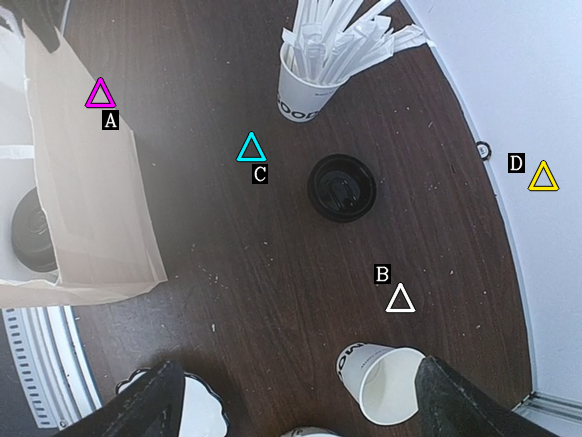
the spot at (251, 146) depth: 41.0 cm
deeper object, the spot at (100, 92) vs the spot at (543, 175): The spot at (543, 175)
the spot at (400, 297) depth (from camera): 41.1 cm
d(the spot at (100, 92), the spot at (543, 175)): 64.0 cm
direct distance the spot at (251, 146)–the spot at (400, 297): 29.6 cm
